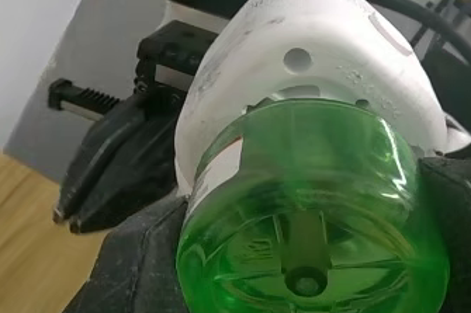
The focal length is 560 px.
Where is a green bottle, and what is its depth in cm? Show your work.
Pixel: (312, 264)
Endpoints: (180, 277), (425, 198)
Size in pixels = sqrt((425 - 180)^2 + (277 - 198)^2) = 257 px
True size: about 4.0 cm
Distance = focal length * true size / size in pixels = 560 * 4.0 / 257 = 8.7 cm
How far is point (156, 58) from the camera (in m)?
0.22
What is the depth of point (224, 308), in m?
0.09
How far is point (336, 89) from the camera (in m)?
0.11
